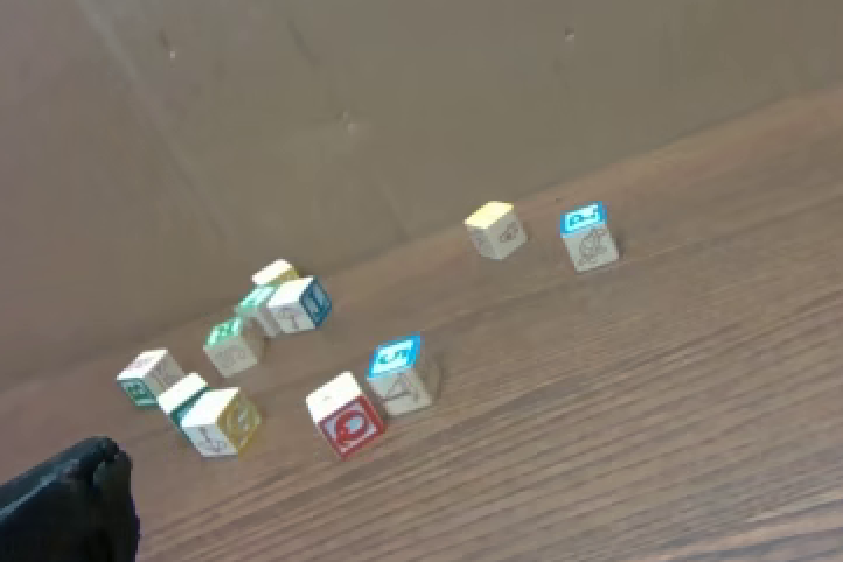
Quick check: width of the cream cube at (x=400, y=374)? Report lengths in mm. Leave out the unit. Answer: 35
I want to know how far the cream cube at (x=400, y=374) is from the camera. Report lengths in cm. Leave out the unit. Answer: 42.7
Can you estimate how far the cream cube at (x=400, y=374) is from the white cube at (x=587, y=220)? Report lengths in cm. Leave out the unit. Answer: 15.1
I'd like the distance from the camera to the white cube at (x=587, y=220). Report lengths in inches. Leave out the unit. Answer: 19.1
